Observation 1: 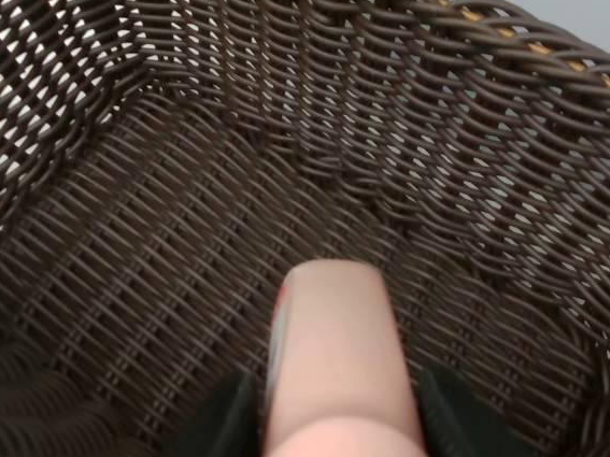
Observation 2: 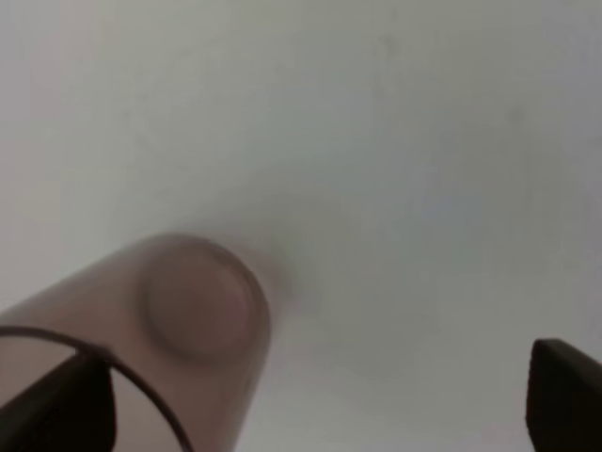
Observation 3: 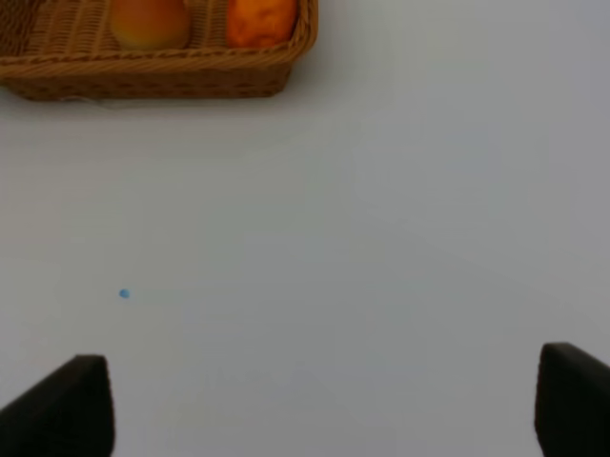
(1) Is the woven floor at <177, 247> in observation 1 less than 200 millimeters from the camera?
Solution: no
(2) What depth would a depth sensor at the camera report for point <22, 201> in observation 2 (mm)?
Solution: Judging by eye, point <22, 201> in observation 2 is 204 millimeters from the camera.
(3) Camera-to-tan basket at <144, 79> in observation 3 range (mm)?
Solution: From the lens, the tan basket at <144, 79> in observation 3 is about 456 millimeters away.
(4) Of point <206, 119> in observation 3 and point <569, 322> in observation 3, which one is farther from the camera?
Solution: Given point <569, 322> in observation 3 and point <206, 119> in observation 3, the farther one from the lens is point <206, 119> in observation 3.
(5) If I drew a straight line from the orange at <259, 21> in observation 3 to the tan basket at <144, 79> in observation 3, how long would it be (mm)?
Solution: The actual distance between the orange at <259, 21> in observation 3 and the tan basket at <144, 79> in observation 3 is close to 102 millimeters.
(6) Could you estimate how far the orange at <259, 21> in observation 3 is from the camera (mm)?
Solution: Along the camera's viewing axis, the orange at <259, 21> in observation 3 is 444 millimeters out.
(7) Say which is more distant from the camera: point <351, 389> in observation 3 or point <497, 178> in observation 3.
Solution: Of point <351, 389> in observation 3 and point <497, 178> in observation 3, the one with the larger depth is point <497, 178> in observation 3.
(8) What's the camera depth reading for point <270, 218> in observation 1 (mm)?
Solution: Point <270, 218> in observation 1 lies at roughly 276 millimeters from the camera.
